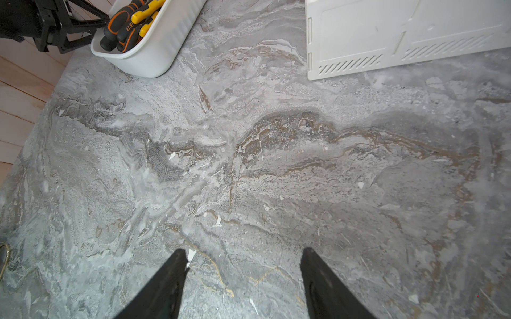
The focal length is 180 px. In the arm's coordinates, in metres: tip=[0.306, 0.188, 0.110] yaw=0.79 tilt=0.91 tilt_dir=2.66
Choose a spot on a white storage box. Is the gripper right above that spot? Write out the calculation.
White storage box: pixel (148, 60)
Where the gripper would land: (281, 248)
Error right in the picture ≈ -0.205 m
Error up in the picture ≈ 0.273 m
Picture right, in the arm's axes = (cos(yaw), sin(yaw)) = (cos(0.79), sin(0.79)) = (0.704, 0.710)
Picture up, in the arm's axes = (-sin(yaw), cos(yaw)) = (-0.710, 0.704)
Move = error right × picture right + error up × picture up = -0.205 × (0.704, 0.710) + 0.273 × (-0.710, 0.704) = (-0.338, 0.047) m
Target = tip + move = (0.306, 0.188) + (-0.338, 0.047) = (-0.032, 0.235) m
Distance to move = √((-0.338)² + 0.047²) = 0.341 m
Lined up (within 0.02 m)? 0.341 ≥ 0.02, so no
